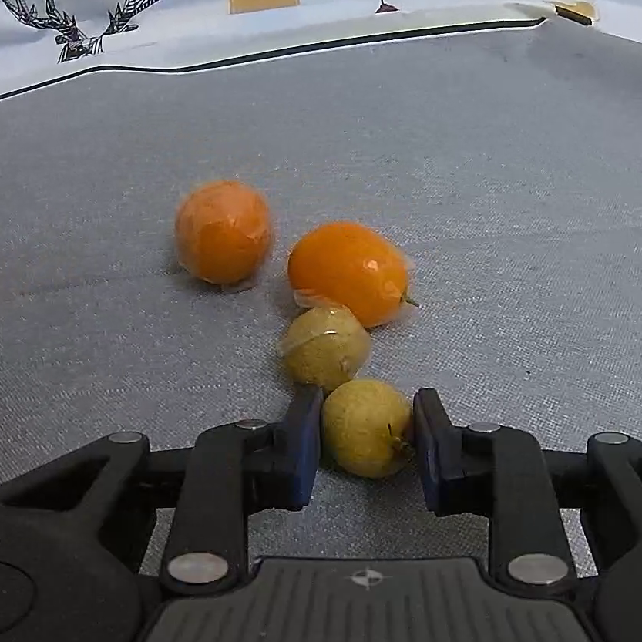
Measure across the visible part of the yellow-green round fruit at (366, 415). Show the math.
True span ≈ 2.4 cm
Endpoints: (366, 378), (366, 477)
Apparent span = 477 − 378 = 99 px
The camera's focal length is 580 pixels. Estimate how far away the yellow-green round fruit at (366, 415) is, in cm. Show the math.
Depth = focal length × true span ÷ apparent span = 580 × 2.4 ÷ 99 = 14.1 cm
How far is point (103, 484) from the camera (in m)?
0.07
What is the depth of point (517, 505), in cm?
7.2
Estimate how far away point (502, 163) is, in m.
0.27
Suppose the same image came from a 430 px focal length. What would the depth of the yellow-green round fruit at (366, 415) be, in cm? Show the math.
Depth = focal length × true span ÷ apparent span = 430 × 2.4 ÷ 99 = 10.4 cm
